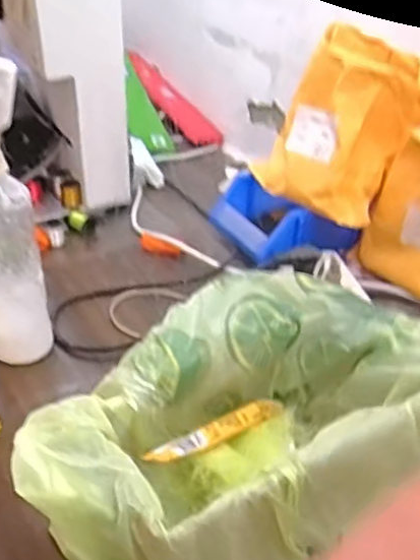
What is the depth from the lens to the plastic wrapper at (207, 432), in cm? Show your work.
Edge pixels: (154, 462), (279, 402)
Physical size across the line of sight: about 10.3 cm
Size in pixels = sqrt((279 - 154)^2 + (462 - 402)^2) = 139 px
Focal length: about 630 px
Distance = focal length * physical size / size in pixels = 630 * 10.3 / 139 = 46.7 cm
